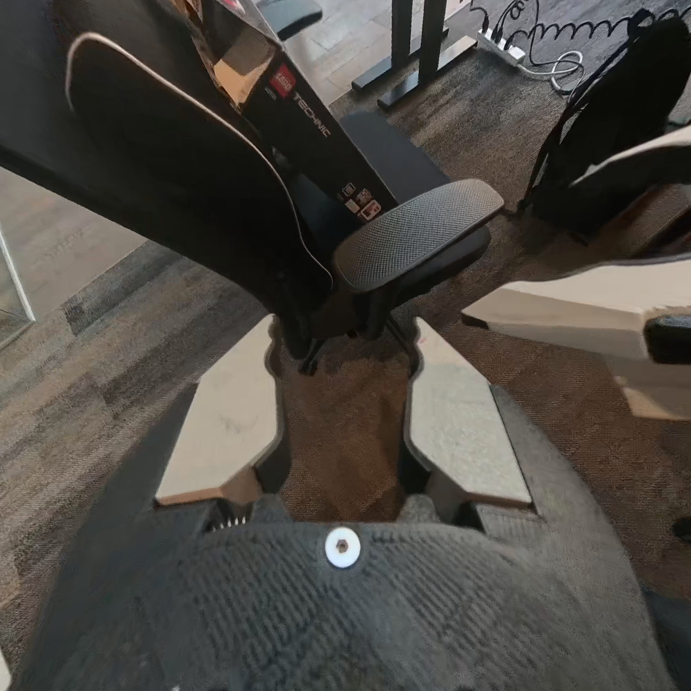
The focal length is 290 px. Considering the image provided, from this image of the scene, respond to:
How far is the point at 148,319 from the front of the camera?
121.2 cm

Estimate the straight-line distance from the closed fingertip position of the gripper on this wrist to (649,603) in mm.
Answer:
482

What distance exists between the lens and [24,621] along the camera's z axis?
931mm

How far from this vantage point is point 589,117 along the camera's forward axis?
0.818m

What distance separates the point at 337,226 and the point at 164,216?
427 millimetres

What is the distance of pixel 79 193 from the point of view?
0.700 feet

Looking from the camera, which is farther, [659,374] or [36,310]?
[36,310]

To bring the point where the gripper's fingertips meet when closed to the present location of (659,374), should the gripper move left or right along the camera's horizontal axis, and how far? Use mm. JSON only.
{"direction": "right", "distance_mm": 94}

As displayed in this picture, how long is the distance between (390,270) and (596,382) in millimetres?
902

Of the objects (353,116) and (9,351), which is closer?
(353,116)

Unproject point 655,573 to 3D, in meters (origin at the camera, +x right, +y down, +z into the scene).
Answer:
(0.784, 0.577, 0.733)

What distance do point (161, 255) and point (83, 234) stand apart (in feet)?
1.595

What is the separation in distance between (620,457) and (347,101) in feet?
5.883

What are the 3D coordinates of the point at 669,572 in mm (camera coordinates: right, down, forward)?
(817, 571, 731)

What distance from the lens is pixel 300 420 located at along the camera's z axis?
991 millimetres

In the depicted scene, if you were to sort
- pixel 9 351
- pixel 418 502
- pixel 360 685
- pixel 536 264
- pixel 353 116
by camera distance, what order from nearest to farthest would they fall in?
pixel 360 685 → pixel 418 502 → pixel 353 116 → pixel 536 264 → pixel 9 351

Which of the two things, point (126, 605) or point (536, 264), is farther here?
point (536, 264)

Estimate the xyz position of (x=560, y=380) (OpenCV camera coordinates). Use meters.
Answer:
(0.671, 0.109, 0.905)

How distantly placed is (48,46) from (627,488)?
1349 millimetres

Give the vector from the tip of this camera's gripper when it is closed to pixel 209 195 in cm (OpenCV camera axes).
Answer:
(-14.5, -14.5, 15.7)

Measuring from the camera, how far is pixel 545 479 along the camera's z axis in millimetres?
64

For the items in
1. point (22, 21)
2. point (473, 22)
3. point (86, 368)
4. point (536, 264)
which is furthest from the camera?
point (473, 22)

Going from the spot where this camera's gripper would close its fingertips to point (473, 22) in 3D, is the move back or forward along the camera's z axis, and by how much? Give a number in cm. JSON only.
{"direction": "forward", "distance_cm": 129.6}

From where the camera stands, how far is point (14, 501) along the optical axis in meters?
1.061

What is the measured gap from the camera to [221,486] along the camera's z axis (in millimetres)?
63

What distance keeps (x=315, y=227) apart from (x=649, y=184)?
0.607 meters

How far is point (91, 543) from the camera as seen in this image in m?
0.054
